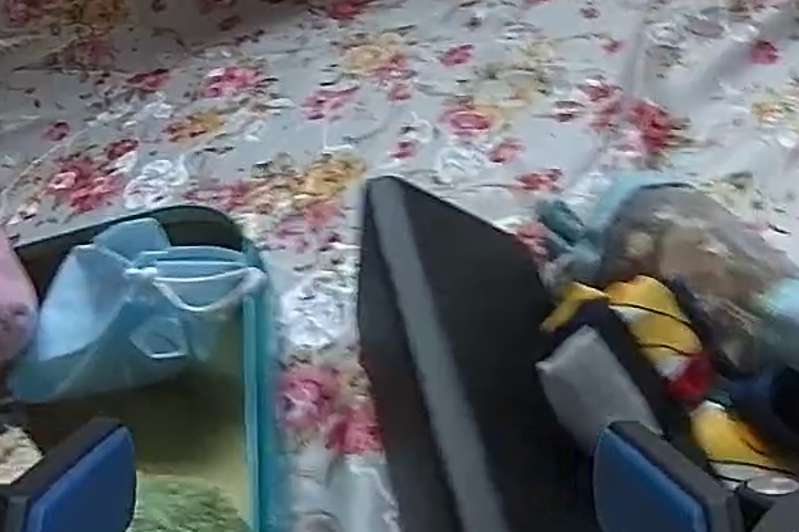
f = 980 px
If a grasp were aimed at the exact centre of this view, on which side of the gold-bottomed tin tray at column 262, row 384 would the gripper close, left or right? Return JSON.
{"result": "right"}
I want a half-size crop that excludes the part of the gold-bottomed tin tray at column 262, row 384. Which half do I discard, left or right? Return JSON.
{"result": "left"}
